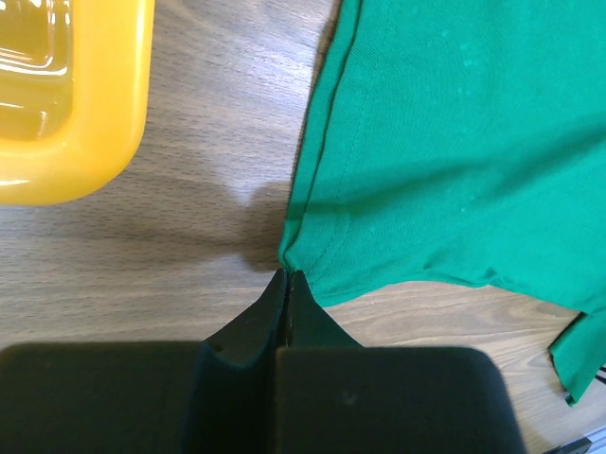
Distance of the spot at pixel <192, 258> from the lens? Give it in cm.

I'd say 15 cm.

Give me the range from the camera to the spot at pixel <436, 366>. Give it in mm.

Maybe 33 mm.

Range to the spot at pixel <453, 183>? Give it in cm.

Its depth is about 20 cm.

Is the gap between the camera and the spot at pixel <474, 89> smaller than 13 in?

Yes.

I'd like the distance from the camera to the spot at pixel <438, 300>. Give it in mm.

Approximately 245 mm.

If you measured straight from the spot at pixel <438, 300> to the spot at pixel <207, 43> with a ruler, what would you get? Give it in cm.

About 20 cm.

